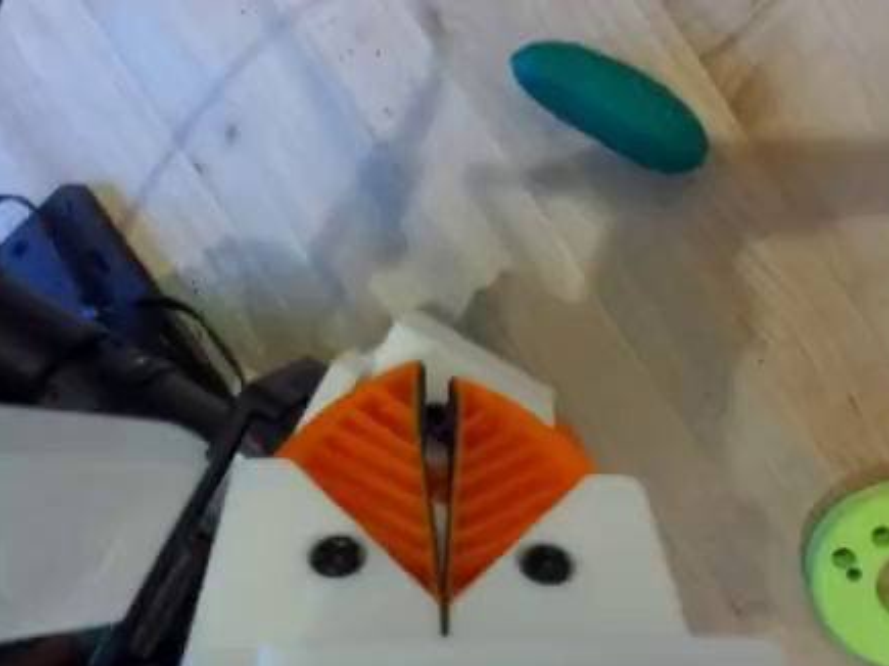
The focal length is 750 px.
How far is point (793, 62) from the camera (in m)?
0.318
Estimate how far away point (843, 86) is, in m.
0.315
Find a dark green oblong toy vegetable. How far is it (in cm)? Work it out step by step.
Location: (610, 101)
Edges: (522, 49), (705, 156)
Size in pixels = √((705 - 522)² + (156 - 49)²) = 212 px
Actual size ≈ 8.9 cm
Depth = focal length × actual size / size in pixels = 750 × 8.9 / 212 = 31.5 cm
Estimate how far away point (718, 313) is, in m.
0.346
